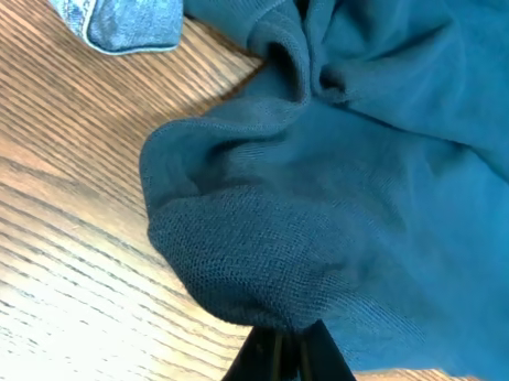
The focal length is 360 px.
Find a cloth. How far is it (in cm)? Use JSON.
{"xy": [122, 26], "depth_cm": 14.2}
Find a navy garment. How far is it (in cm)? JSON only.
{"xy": [397, 198], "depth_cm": 19.6}
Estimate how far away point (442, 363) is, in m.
0.234
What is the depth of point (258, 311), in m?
0.091
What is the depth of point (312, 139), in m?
0.187
